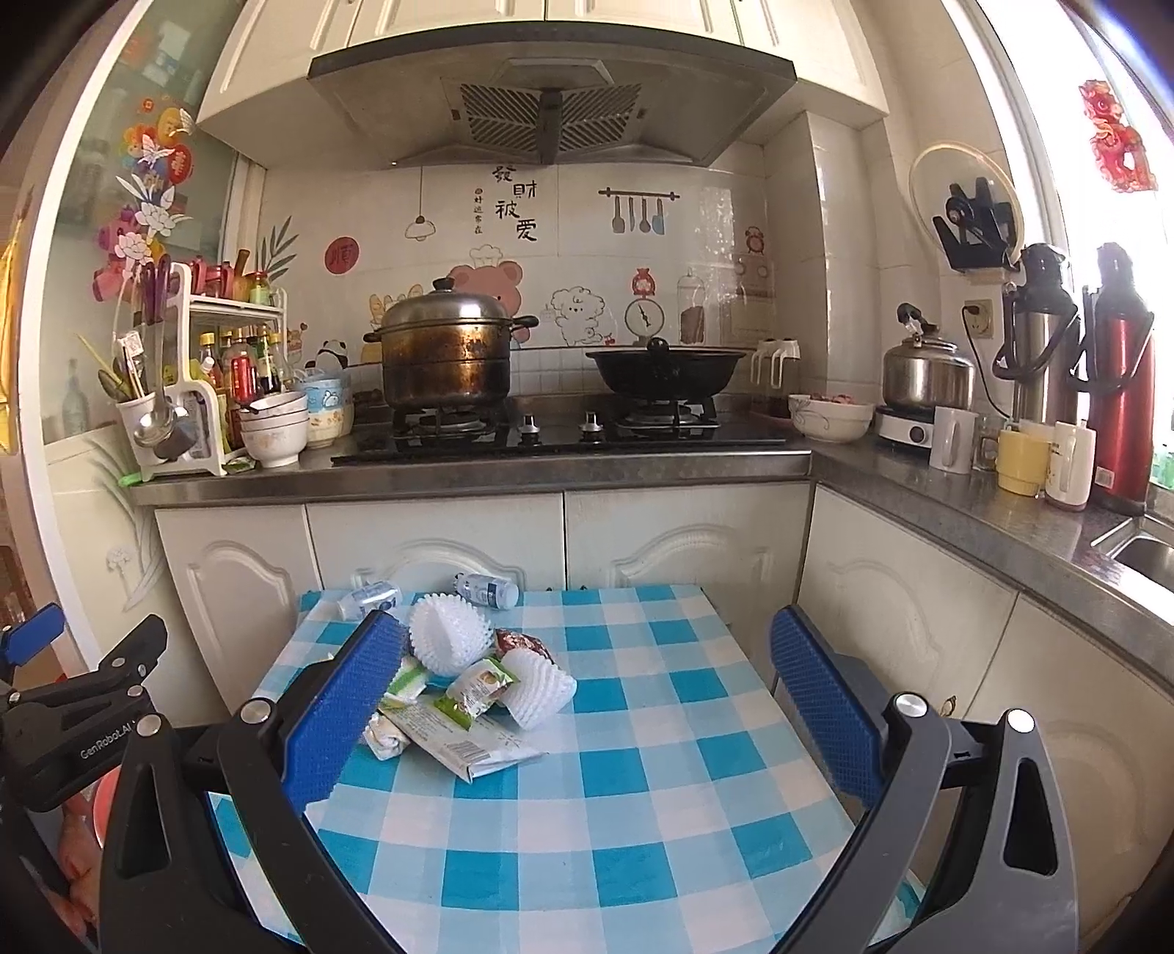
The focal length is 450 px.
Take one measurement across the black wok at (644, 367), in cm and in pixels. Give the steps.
True size ≈ 26.6 cm
Endpoints: (593, 360), (729, 380)
Size in pixels = √((729 − 593)² + (380 − 360)²) = 137 px
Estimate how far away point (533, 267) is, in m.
1.037
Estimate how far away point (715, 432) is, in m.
0.768
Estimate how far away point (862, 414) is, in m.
0.697
